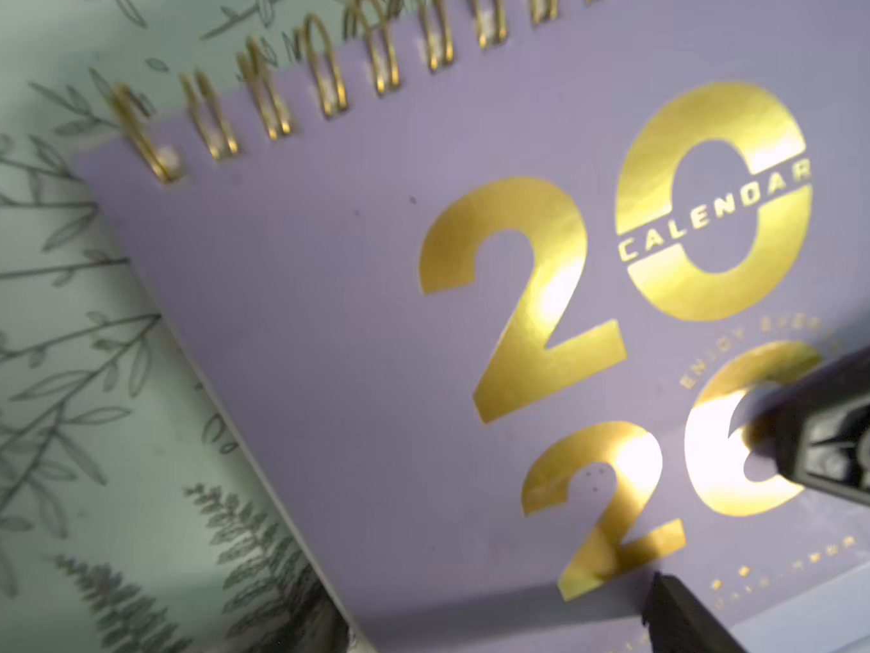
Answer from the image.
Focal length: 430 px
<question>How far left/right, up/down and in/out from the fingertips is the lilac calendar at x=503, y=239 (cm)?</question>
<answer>0.1 right / 7.3 up / 0.2 forward</answer>
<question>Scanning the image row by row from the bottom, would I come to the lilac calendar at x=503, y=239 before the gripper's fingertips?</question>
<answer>no</answer>
